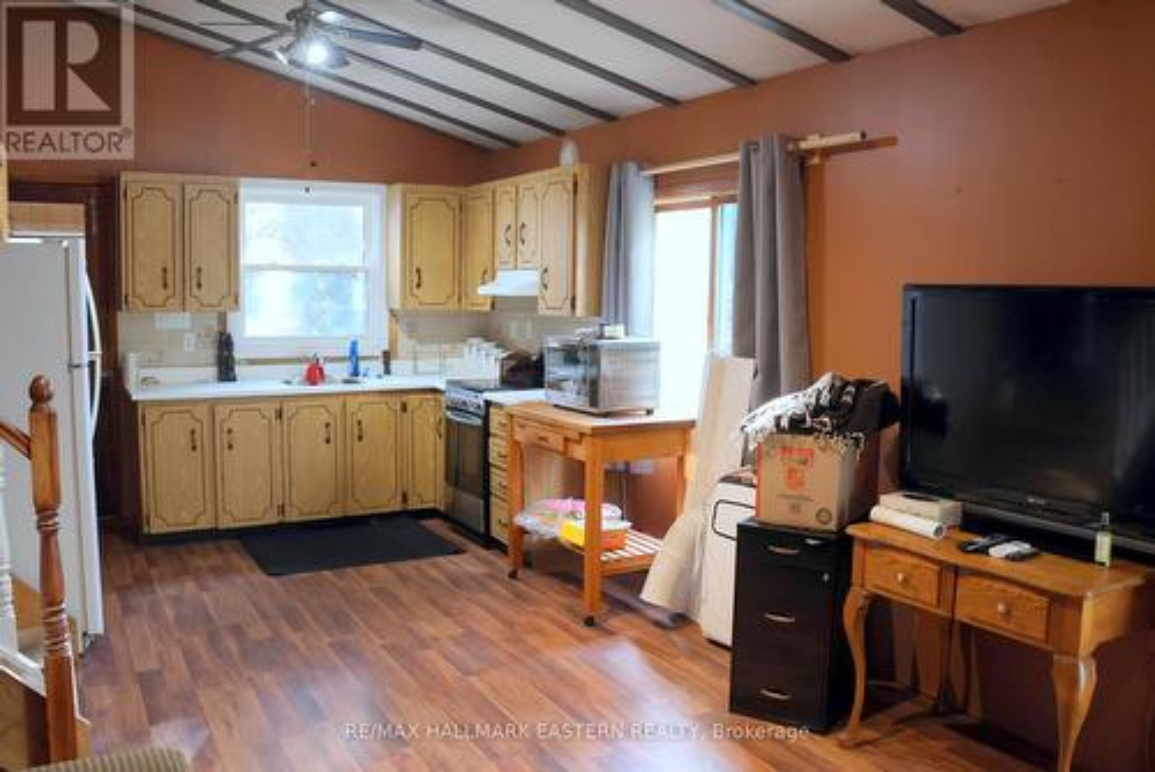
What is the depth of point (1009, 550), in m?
2.789
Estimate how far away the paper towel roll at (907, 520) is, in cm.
302.1
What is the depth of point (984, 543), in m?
2.854
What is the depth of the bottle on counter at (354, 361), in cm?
622.7
